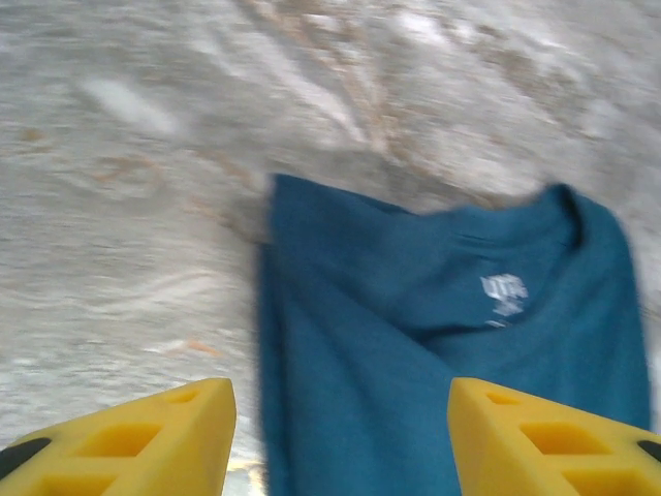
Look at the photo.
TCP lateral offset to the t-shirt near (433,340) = right: 0.043 m
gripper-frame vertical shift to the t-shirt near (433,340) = down: 0.048 m
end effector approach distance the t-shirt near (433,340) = 0.083 m
